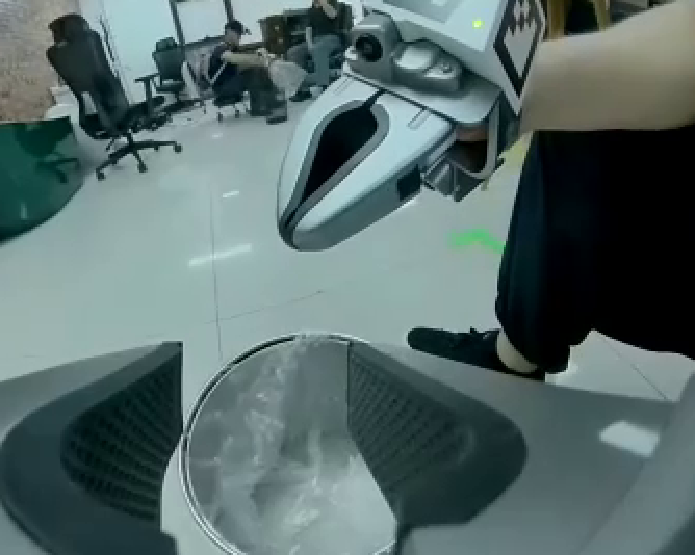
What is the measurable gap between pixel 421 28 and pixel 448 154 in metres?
0.076

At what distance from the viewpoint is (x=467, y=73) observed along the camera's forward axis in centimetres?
13.3

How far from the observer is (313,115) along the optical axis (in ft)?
0.565

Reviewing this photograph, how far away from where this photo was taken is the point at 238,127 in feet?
7.703

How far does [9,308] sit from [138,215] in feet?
2.339

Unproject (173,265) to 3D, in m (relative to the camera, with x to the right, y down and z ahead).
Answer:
(-0.581, -0.022, 0.966)

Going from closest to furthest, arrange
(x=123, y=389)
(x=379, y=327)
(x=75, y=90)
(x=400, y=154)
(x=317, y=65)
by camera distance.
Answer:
1. (x=123, y=389)
2. (x=400, y=154)
3. (x=379, y=327)
4. (x=75, y=90)
5. (x=317, y=65)

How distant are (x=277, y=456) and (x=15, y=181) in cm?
183.8

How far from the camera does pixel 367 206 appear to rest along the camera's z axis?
15.2cm

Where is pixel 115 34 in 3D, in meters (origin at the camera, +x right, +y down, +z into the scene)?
(-3.038, -3.237, 2.630)

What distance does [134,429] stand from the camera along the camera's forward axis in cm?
6.8

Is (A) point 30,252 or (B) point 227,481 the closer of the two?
(B) point 227,481

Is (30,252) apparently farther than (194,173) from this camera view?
No

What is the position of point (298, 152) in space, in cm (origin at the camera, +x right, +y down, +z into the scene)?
(-2.6, -7.0, 16.7)

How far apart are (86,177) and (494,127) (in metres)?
2.649

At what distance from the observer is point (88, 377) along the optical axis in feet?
0.194

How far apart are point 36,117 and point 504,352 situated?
11.437 feet

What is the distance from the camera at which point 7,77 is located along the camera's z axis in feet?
3.950

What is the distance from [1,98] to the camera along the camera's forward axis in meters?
1.178

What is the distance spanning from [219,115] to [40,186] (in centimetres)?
213.8

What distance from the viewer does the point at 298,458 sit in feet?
1.267

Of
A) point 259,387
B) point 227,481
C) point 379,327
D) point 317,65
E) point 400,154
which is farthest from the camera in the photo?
point 317,65

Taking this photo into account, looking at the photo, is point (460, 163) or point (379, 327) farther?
point (379, 327)
